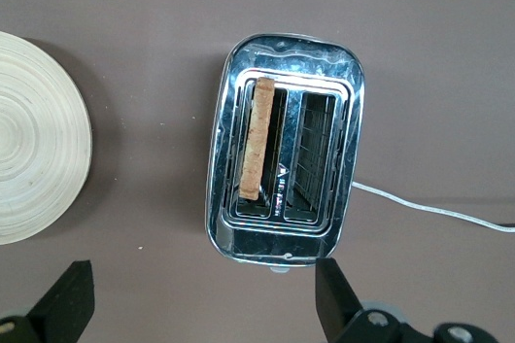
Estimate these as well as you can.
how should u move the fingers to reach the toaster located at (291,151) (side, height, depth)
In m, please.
Right 0.078 m / up 0.009 m / forward 0.235 m.

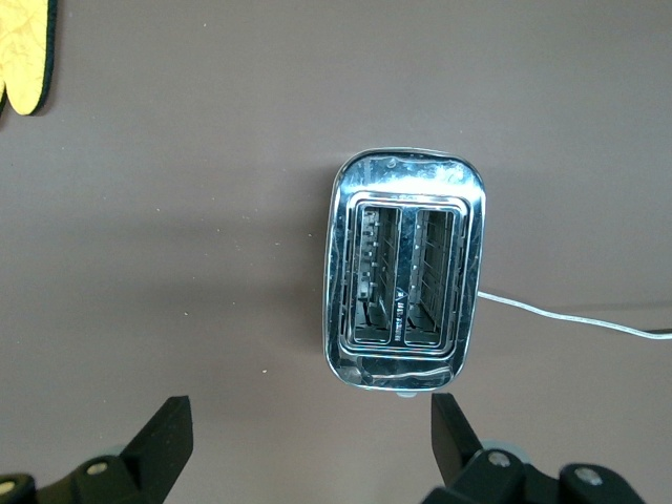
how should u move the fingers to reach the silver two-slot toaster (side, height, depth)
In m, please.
Right 0.083 m / up 0.008 m / forward 0.248 m.

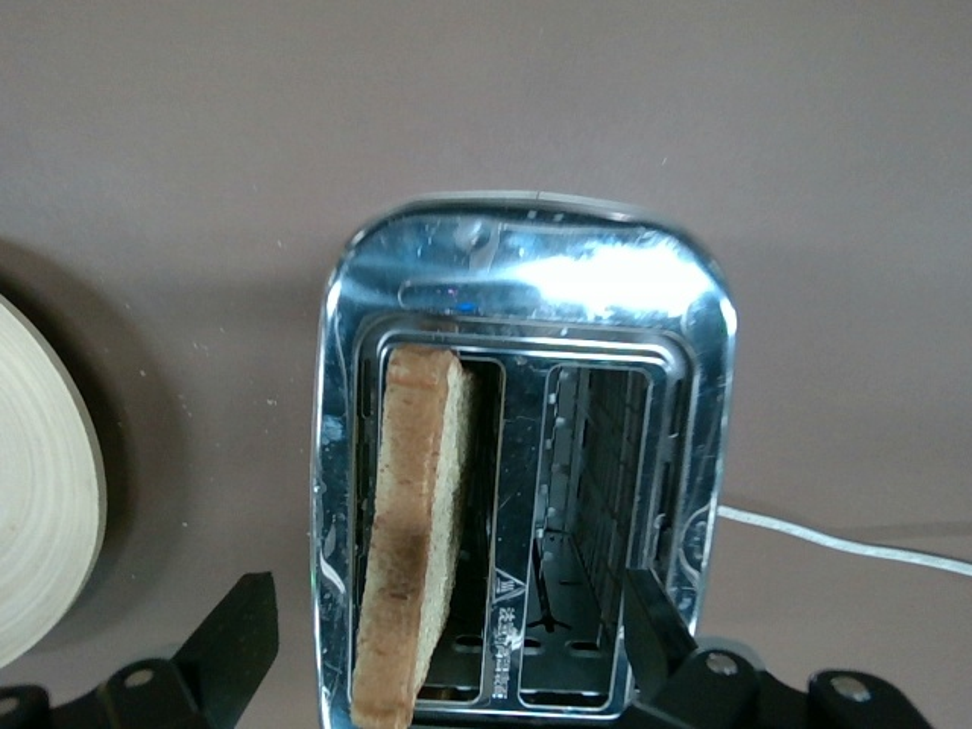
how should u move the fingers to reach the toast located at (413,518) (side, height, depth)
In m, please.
Left 0.012 m / up 0.012 m / forward 0.015 m.

